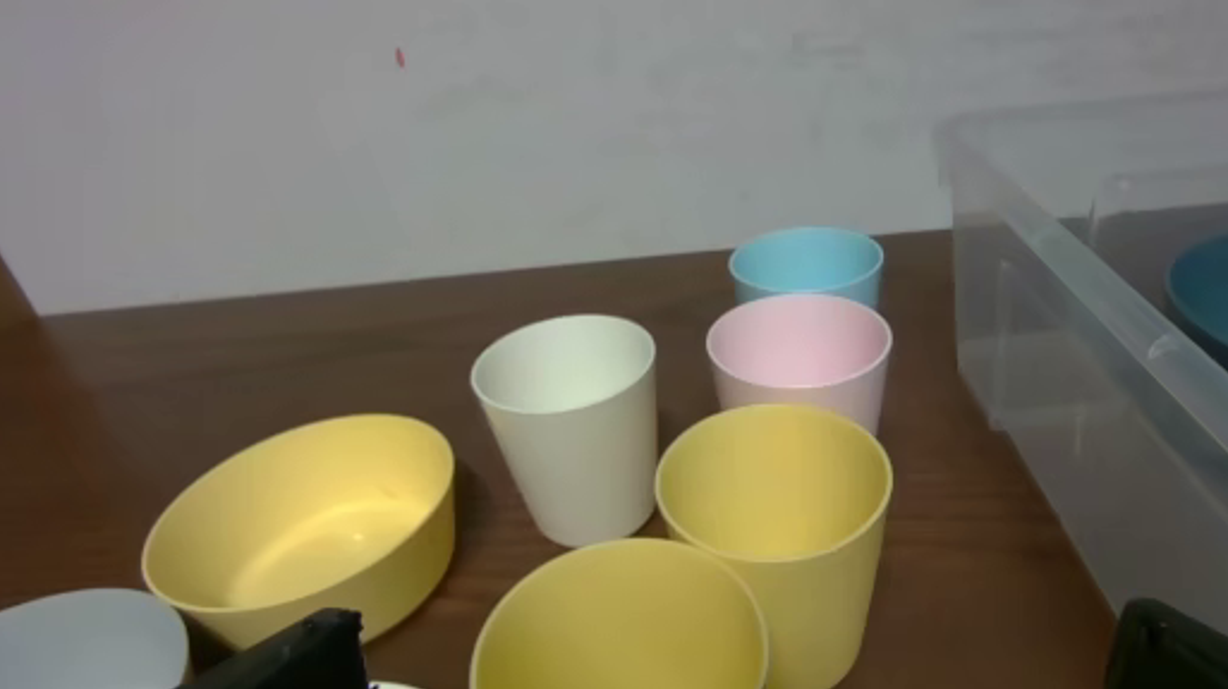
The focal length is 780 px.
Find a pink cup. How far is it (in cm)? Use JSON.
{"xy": [798, 345], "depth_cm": 35.6}
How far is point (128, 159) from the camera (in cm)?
56.3
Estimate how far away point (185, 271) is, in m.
0.611
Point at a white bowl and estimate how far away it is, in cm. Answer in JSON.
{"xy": [75, 656], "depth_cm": 28.9}
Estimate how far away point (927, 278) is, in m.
0.542
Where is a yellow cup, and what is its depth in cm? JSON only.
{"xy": [623, 644], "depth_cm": 24.2}
